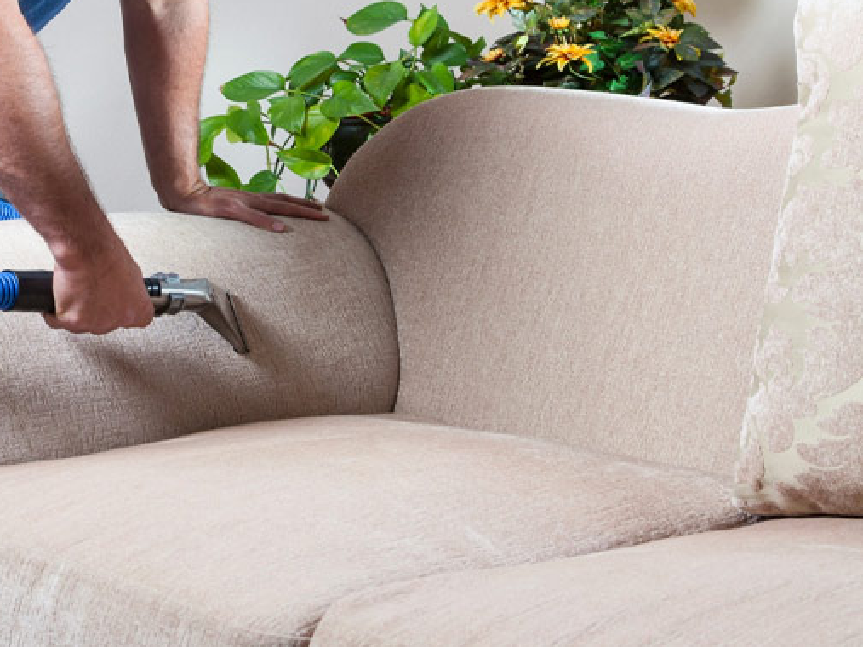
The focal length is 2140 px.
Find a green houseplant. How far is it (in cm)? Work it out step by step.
Position in the image: (336, 99)
Edges: (203, 164), (462, 34)
Span in the image = √((462 − 203)² + (164 − 34)²) = 290 px
Real span ≈ 42.8 cm
Depth = focal length × real span ÷ span in the image = 2140 × 42.8 ÷ 290 = 315.8 cm
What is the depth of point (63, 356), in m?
2.243
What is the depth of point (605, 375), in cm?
229.7
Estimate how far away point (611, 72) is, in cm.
303.8
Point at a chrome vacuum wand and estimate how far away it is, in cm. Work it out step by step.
Position in the image: (160, 297)
Edges: (19, 285), (237, 314)
Span in the image = √((237 − 19)² + (314 − 285)²) = 220 px
Real span ≈ 23.4 cm
Depth = focal length × real span ÷ span in the image = 2140 × 23.4 ÷ 220 = 227.6 cm
